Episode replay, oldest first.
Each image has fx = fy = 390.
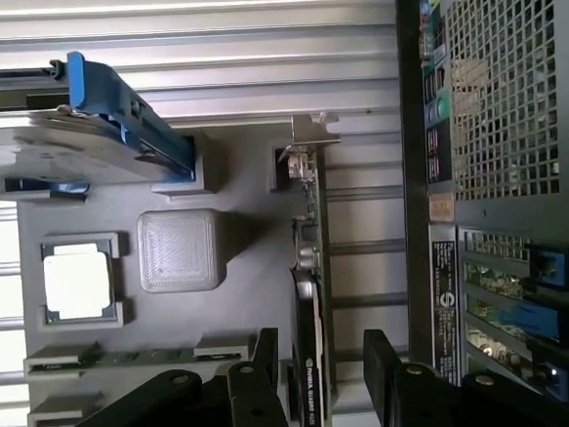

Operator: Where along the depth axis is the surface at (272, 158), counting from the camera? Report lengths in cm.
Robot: 23.0
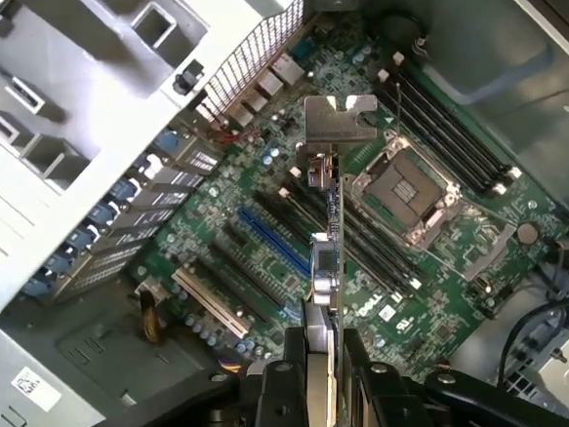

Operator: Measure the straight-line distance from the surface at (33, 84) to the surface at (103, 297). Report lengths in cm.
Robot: 21.6
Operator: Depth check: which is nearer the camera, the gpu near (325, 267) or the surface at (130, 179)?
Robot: gpu near (325, 267)
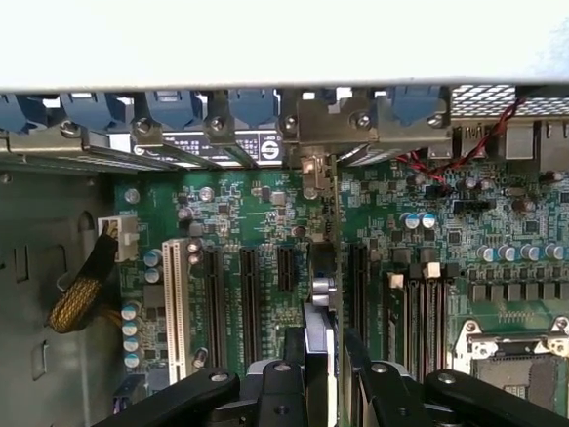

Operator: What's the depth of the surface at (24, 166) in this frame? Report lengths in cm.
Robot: 14.2
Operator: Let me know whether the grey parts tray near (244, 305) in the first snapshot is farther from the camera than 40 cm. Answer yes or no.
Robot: no
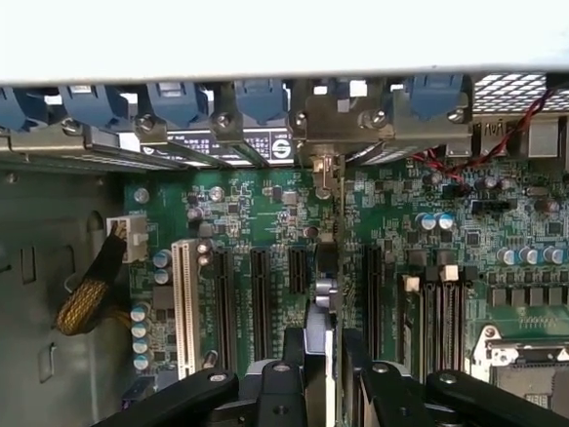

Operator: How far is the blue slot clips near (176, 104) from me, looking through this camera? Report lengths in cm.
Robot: 9.0
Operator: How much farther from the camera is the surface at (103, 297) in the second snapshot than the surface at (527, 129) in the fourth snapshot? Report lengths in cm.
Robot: 13.2
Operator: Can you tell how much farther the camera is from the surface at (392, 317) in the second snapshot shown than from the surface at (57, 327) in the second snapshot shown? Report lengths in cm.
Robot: 11.1
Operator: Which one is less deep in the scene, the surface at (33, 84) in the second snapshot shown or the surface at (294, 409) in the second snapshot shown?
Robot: surface at (294, 409) in the second snapshot shown
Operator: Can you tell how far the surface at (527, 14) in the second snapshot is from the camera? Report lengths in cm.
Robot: 20.5
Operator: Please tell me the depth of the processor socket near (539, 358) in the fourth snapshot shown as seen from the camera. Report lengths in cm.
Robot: 20.9
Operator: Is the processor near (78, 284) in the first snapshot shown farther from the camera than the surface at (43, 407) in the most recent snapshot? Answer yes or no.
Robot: yes
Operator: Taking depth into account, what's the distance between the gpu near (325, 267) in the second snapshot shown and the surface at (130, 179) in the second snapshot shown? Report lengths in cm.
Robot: 15.5
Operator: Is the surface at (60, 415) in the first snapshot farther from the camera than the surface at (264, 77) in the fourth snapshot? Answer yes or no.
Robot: yes
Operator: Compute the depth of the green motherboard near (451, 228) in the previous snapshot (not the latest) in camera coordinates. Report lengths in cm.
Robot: 21.8
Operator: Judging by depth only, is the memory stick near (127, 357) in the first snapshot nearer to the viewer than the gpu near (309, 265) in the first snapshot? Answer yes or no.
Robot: no
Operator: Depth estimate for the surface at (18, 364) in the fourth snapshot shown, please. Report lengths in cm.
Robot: 14.2
